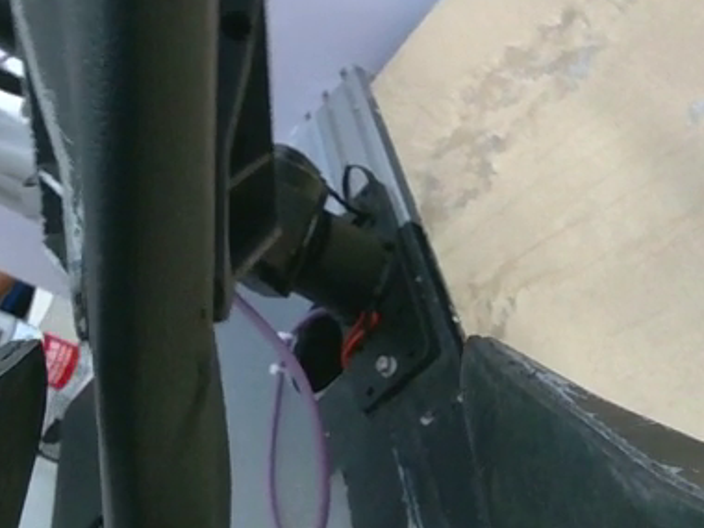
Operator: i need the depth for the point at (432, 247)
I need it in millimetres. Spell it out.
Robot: five hundred seventy-three millimetres
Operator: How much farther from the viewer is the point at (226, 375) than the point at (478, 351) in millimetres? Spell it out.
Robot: five hundred seventy-seven millimetres
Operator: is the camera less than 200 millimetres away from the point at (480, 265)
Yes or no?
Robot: no
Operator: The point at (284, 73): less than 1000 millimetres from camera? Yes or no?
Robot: yes
